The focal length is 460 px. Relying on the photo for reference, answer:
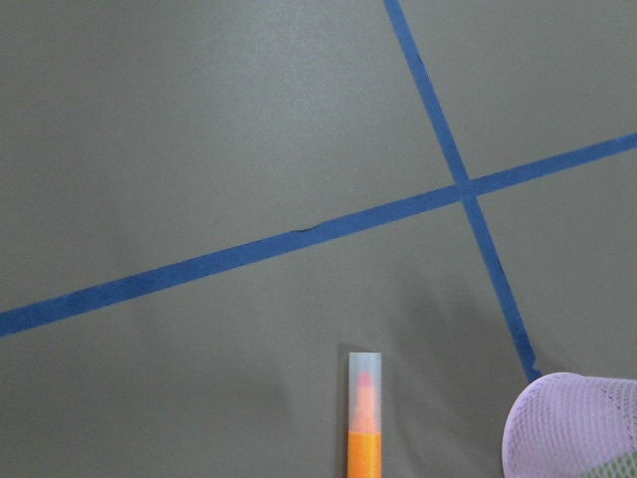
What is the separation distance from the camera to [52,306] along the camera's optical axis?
0.20m

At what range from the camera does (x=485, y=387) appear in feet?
0.80

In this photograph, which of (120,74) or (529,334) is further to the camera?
(529,334)

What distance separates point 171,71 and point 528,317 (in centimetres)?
23.3

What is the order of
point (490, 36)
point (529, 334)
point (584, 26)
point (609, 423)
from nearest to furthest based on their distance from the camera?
point (609, 423) < point (529, 334) < point (490, 36) < point (584, 26)

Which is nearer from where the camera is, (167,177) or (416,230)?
(167,177)

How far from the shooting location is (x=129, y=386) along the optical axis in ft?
0.66

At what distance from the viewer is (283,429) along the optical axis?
21.4 centimetres

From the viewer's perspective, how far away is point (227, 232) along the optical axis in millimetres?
226

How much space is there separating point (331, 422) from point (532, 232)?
15.9cm

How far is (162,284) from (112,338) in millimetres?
31

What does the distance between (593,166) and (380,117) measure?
0.14m

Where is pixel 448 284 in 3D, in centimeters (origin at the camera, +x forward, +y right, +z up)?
(25.1, 7.0, -2.4)

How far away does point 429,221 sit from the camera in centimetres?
25.6

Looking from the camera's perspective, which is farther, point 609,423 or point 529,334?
point 529,334

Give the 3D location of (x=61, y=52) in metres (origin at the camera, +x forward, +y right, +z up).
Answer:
(0.224, -0.125, 0.092)

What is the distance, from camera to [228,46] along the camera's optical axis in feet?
0.81

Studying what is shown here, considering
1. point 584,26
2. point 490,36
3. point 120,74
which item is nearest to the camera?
point 120,74

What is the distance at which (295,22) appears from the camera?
10.21 inches

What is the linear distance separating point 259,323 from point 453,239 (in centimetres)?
11.7

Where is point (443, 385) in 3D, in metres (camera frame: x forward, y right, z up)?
(0.238, 0.064, -0.075)

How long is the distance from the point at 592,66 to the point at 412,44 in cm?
13.3

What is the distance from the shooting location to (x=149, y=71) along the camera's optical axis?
0.23 meters
